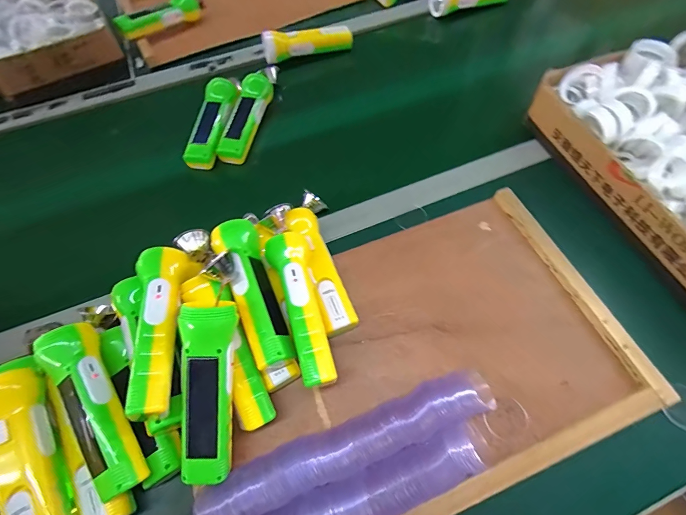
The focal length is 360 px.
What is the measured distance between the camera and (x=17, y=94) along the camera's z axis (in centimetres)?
62.2

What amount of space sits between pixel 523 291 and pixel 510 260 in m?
0.043

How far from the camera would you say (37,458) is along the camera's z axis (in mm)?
317

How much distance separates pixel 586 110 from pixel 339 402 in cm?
47.1

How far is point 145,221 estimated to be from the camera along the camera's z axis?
0.658 metres

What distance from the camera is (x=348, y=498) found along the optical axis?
329mm

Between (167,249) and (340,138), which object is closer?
(167,249)

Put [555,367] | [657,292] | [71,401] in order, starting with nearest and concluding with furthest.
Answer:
[71,401] < [555,367] < [657,292]

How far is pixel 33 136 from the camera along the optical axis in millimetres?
631

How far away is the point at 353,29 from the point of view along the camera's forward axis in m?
0.704

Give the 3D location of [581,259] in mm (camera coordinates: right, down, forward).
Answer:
(416, 4, 627)

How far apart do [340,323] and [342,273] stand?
7.4 centimetres

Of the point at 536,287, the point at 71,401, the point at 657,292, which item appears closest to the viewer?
the point at 71,401

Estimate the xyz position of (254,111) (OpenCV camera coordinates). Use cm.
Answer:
(-14.4, -23.7, 58.6)

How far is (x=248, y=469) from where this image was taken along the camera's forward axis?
339 millimetres

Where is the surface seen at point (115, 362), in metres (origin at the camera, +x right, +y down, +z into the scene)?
(-0.242, 0.112, 0.383)

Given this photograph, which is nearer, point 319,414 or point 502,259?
point 319,414

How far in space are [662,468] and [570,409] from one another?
0.101 meters

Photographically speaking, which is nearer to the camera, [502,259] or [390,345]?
[390,345]

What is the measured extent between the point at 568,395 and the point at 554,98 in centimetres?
39.3

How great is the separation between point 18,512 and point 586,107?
2.397 feet

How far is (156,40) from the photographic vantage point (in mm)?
693

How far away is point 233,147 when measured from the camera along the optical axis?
1.793 feet
